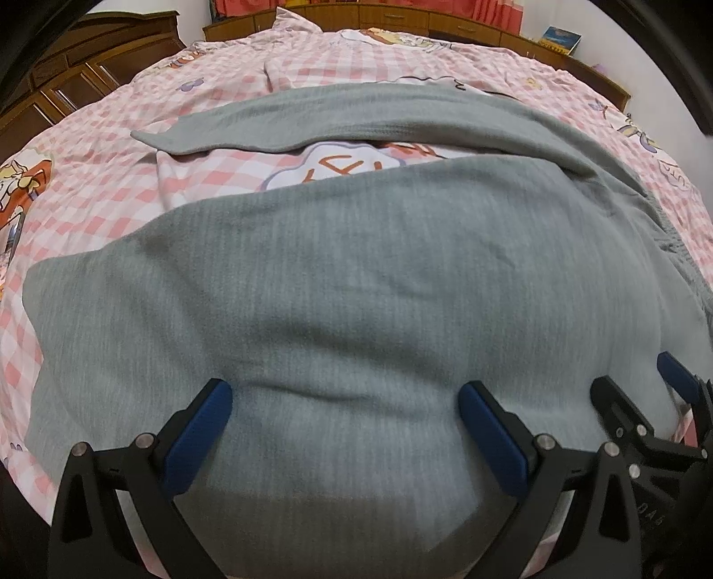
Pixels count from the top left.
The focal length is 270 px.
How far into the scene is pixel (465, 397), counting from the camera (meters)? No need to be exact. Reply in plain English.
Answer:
In this image, the depth of pixel (465, 397) is roughly 0.09 meters.
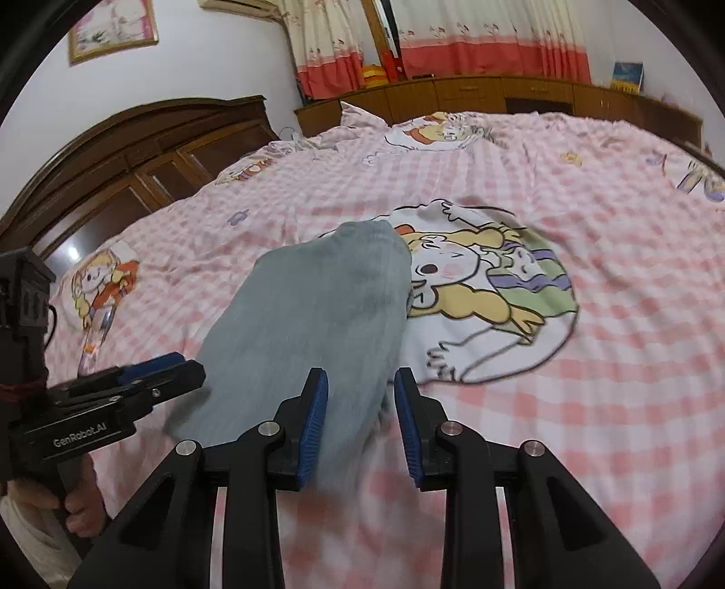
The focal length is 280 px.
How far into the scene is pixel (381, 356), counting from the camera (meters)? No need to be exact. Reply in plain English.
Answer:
In this image, the depth of pixel (381, 356) is roughly 0.15 meters.
